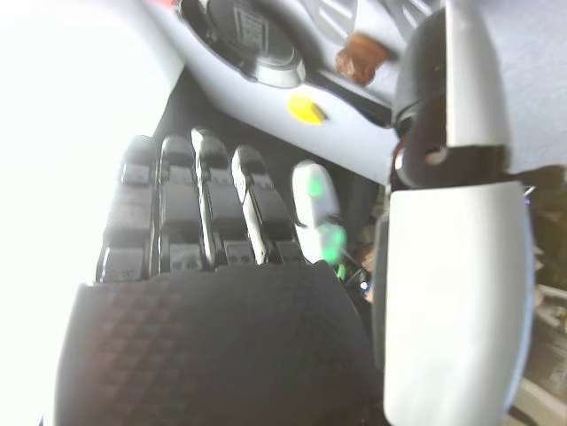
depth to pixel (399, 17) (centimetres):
20.8
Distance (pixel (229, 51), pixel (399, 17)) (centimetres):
23.2
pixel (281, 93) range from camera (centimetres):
46.2
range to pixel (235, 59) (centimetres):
37.0
